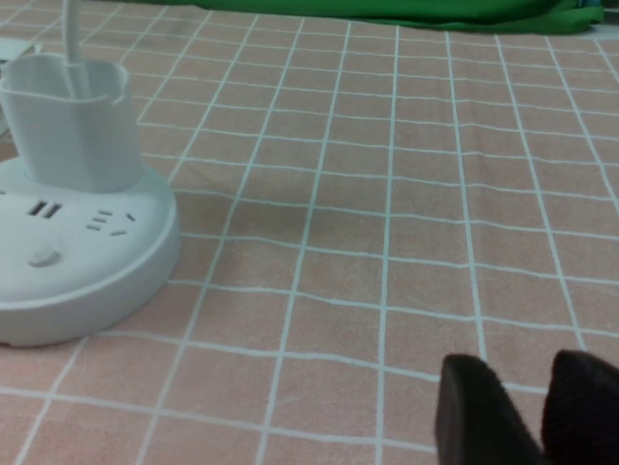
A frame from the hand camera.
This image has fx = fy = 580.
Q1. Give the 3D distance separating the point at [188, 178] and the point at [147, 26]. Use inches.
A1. 9.8 inches

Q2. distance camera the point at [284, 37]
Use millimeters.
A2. 545 millimeters

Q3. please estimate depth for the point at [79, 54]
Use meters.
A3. 0.284 meters

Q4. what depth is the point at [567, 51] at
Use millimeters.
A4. 540 millimeters

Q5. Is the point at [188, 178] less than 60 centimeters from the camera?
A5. yes

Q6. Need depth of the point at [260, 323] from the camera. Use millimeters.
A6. 284 millimeters

